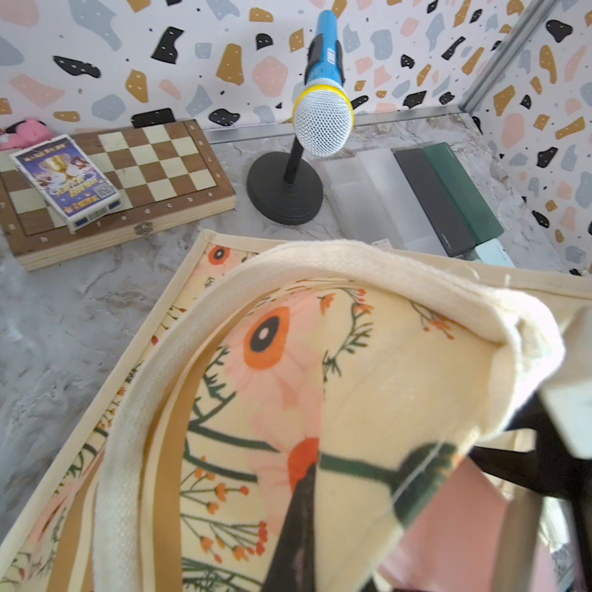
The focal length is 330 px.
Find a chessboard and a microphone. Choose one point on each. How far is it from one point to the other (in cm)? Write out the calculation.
Chessboard: pixel (160, 163), depth ≈ 40.5 cm
Microphone: pixel (285, 186), depth ≈ 47.7 cm
Difference in the image plane ≈ 14.4 cm
Depth difference = 47.7 - 40.5 = 7.2 cm
Total distance = sqrt(difference in the image plane^2 + depth difference^2) = sqrt(14.4^2 + 7.2^2) = 16.1 cm
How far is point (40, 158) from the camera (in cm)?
34.2
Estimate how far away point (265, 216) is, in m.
0.463
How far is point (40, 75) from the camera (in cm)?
35.5
